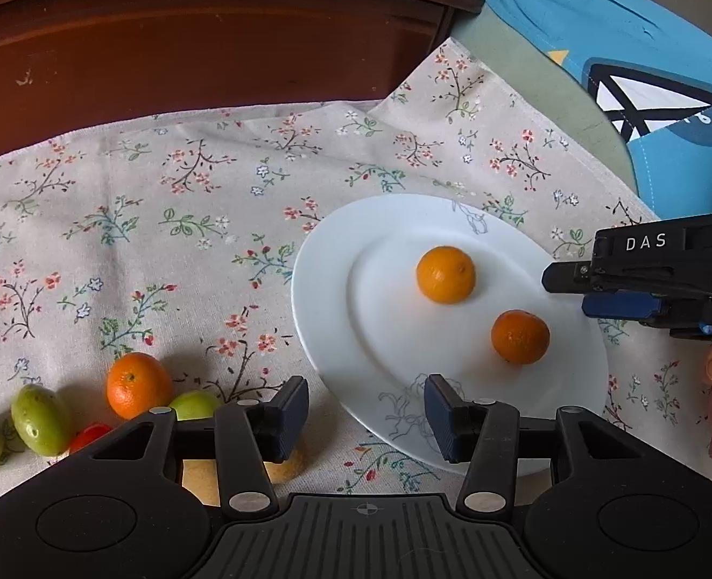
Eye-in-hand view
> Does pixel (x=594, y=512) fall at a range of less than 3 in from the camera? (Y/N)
Y
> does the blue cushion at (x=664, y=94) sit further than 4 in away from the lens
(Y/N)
Y
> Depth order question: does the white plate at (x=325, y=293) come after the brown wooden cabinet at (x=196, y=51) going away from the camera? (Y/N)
N
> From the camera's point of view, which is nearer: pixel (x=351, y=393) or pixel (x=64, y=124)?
Pixel (x=351, y=393)
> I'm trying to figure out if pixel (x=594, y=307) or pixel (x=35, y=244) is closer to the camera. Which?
Pixel (x=35, y=244)
